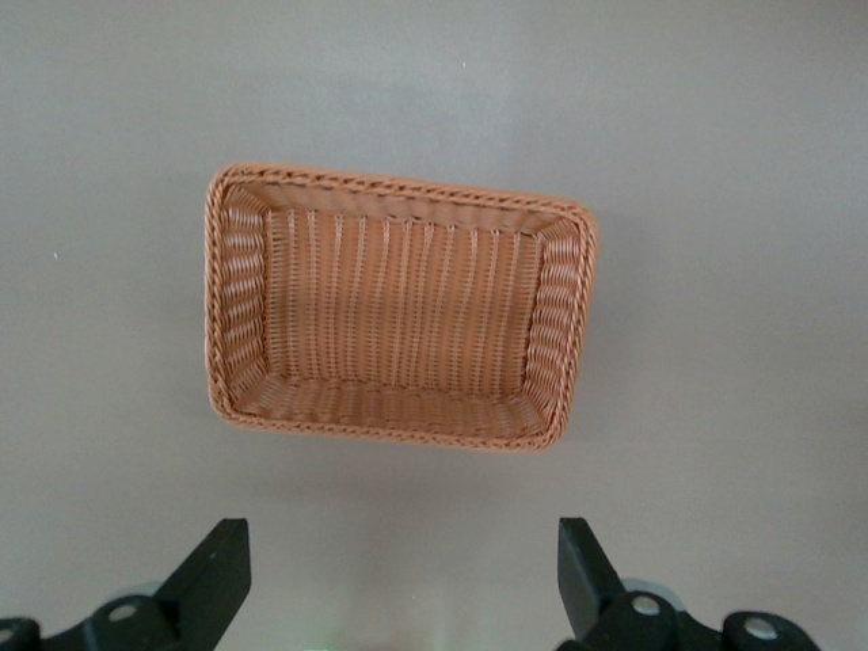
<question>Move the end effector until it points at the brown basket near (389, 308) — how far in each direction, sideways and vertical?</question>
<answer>1.5 in to the left / 2.1 in up</answer>
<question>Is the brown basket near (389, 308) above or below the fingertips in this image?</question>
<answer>above</answer>
